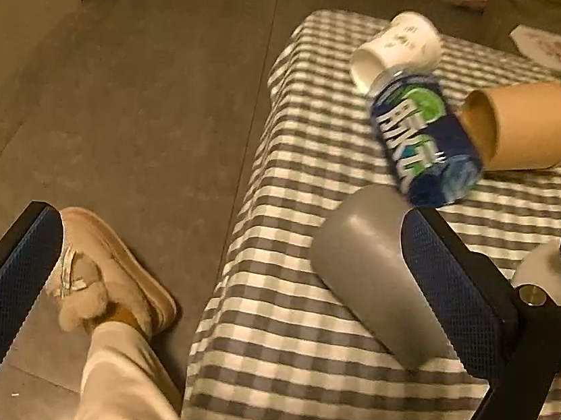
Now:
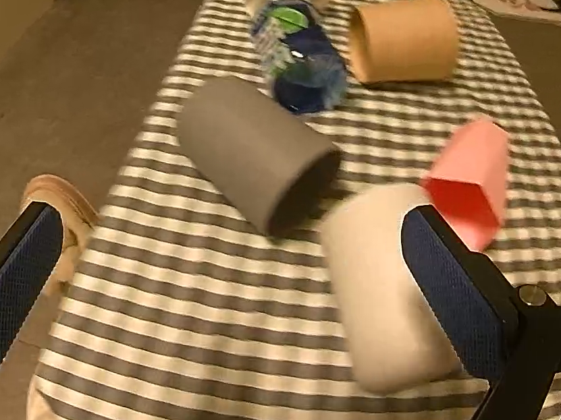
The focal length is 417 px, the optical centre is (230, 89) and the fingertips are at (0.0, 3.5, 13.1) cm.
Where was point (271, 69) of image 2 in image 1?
[407, 162]
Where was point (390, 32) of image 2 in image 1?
[520, 125]
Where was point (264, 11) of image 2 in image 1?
[390, 85]
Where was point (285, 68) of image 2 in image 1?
[429, 166]
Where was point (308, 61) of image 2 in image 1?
[450, 157]
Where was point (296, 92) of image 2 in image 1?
[429, 189]
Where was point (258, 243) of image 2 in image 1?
[397, 366]
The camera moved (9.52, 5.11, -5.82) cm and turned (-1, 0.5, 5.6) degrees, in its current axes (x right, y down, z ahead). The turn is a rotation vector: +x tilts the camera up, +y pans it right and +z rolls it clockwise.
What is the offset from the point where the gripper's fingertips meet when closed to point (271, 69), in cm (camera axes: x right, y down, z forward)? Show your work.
In image 1: (407, 162)
Lens distortion: too large to triangulate
Depth by eye ≈ 33.0 cm
Right of the camera = (x - centre x) × depth / focal length = (271 - 230) × 33.0 / 417 = 3.2 cm
Down from the camera = (y - centre y) × depth / focal length = (69 - 89) × 33.0 / 417 = -1.6 cm
From the fingertips = (right, down, depth) - fingertips = (3.2, -1.6, 33.0) - (0.0, 3.5, 13.1) = (3.2, -5.1, 19.9) cm
Between the fingers? no
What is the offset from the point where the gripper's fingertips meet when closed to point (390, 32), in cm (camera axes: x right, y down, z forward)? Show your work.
In image 1: (520, 125)
Lens distortion: too large to triangulate
Depth by eye ≈ 34.0 cm
Right of the camera ≈ 13.9 cm
Down from the camera ≈ -5.0 cm
From the fingertips = (right, down, depth) - fingertips = (13.9, -5.0, 34.0) - (0.0, 3.5, 13.1) = (13.9, -8.5, 20.9) cm
Between the fingers? no
